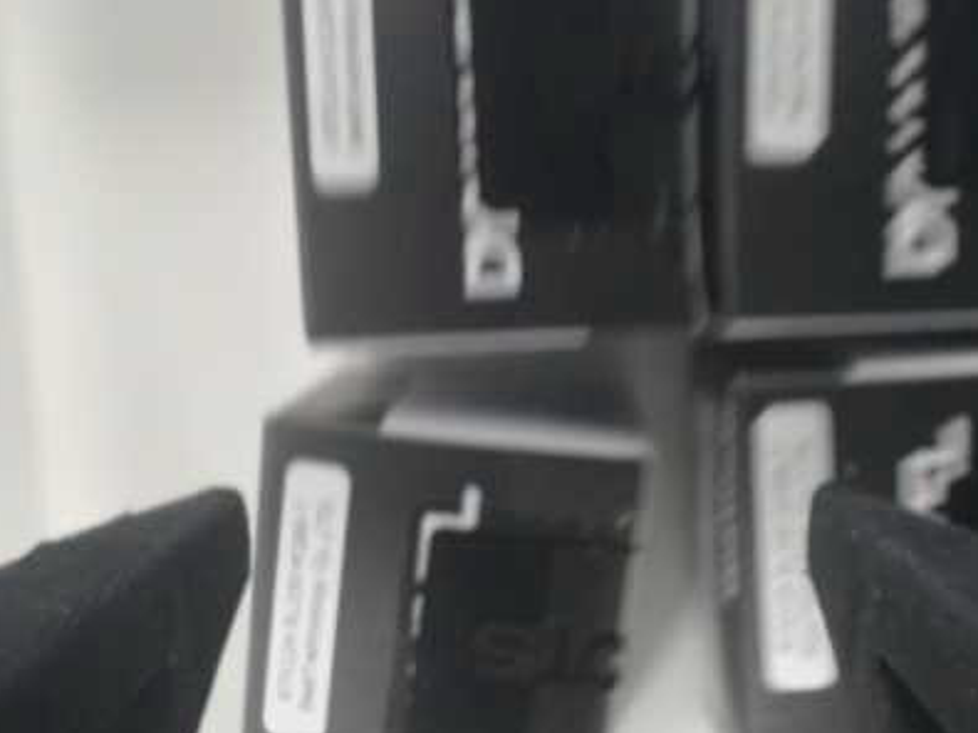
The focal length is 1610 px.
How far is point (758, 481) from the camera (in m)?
0.19
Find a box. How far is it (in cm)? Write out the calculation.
Position in the image: (491, 55)
Endpoints: (293, 111), (696, 111)
Size in the image = 696 − 293 = 403 px
Actual size ≈ 4.8 cm
Depth = focal length × actual size / size in the image = 1610 × 4.8 / 403 = 19.2 cm
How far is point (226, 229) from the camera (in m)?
0.25
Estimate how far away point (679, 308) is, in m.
0.19
